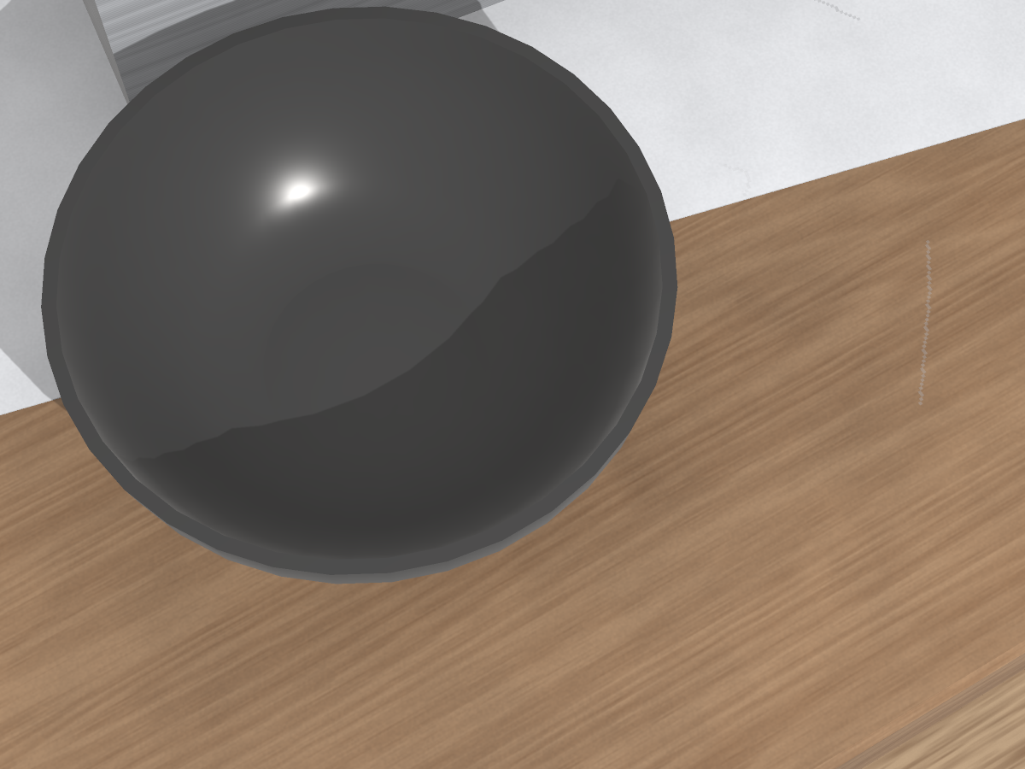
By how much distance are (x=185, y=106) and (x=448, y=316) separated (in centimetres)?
7.3

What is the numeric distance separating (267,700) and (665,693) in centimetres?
8.2

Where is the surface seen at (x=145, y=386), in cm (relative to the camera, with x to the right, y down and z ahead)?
(-7.8, 0.0, 41.8)

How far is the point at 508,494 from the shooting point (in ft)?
1.347

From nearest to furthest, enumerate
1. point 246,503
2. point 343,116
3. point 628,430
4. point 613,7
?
point 628,430, point 246,503, point 343,116, point 613,7

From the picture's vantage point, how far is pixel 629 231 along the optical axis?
414mm

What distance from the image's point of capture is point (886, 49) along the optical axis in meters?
0.472

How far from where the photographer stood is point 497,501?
1.346 ft

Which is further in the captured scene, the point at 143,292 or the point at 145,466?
the point at 143,292

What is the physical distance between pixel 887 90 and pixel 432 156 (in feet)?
0.364

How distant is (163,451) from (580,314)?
0.307 feet

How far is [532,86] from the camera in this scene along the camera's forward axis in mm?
421

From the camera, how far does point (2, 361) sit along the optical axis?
0.440 meters

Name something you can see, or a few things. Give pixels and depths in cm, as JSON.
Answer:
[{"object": "bowl", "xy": [360, 294], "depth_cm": 44.2}]

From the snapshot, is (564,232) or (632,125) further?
(632,125)

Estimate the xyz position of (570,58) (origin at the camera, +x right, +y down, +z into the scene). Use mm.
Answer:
(14, -78, 471)

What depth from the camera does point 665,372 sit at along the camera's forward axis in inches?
17.26

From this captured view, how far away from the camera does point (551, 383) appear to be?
427mm
